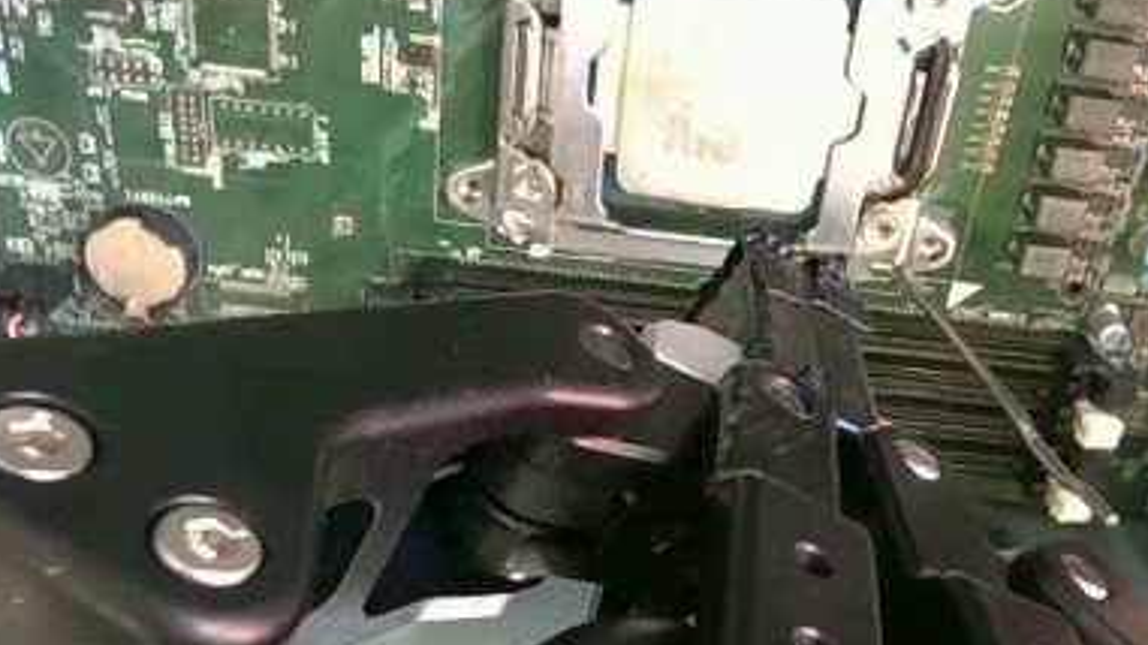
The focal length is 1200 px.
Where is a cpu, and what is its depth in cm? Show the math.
Position in the image: (715, 100)
Opposite edges: (617, 79), (856, 113)
Apparent span = √((856 - 617)² + (113 - 79)²) = 241 px
Physical span ≈ 4.5 cm
Depth = focal length × physical span / apparent span = 1200 × 4.5 / 241 = 22.4 cm
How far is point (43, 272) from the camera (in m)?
0.244
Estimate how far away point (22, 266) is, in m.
0.244
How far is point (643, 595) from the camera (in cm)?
10.5
